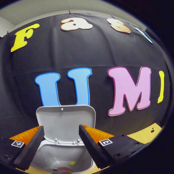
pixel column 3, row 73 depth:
0.351 metres
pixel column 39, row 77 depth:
0.395 metres
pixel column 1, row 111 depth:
0.299 metres
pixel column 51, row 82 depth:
0.402 metres
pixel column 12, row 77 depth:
0.378 metres
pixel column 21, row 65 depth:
0.383 metres
